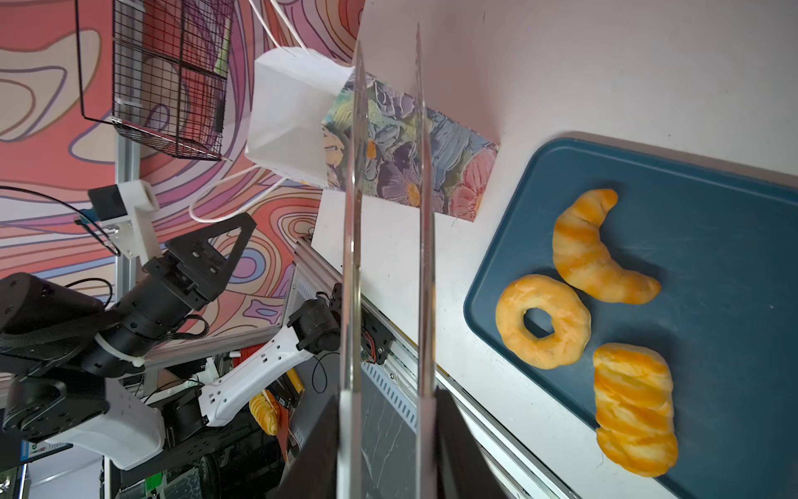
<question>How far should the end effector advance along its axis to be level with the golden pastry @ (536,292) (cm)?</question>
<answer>22.3 centimetres.</answer>
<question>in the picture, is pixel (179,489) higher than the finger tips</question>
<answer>No.</answer>
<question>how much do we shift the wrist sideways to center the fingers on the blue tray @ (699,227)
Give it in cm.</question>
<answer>Right: 29.9 centimetres.</answer>
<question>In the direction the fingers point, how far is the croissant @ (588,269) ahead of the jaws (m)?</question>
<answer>0.194 metres.</answer>
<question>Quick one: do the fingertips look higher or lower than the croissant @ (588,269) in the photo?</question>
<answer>Lower.</answer>
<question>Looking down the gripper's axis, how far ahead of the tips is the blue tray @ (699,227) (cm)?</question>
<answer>18.8 centimetres.</answer>
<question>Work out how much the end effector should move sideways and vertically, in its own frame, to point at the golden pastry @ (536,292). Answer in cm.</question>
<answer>Right: 18.1 centimetres, down: 10.8 centimetres.</answer>
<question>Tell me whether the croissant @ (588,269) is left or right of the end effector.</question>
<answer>Right.</answer>
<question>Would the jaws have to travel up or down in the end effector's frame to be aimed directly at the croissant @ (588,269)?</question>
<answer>Down.</answer>
